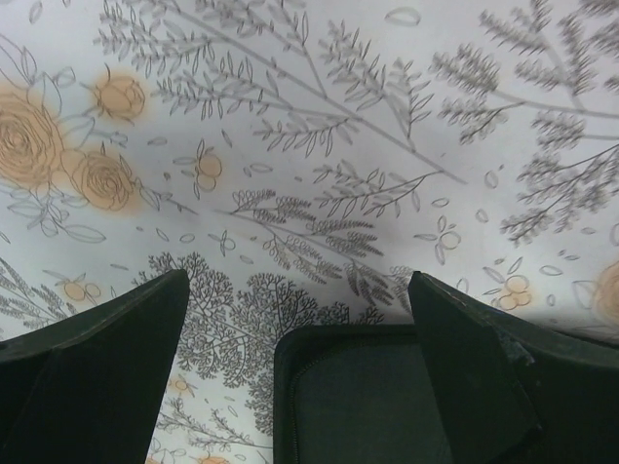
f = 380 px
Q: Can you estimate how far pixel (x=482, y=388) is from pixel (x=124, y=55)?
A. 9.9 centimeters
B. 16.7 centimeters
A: B.
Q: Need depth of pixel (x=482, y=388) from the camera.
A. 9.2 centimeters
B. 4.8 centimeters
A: A.
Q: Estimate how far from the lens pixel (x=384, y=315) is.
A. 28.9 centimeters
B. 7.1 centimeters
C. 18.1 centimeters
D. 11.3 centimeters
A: C.
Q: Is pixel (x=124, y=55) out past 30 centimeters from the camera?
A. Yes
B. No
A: B.
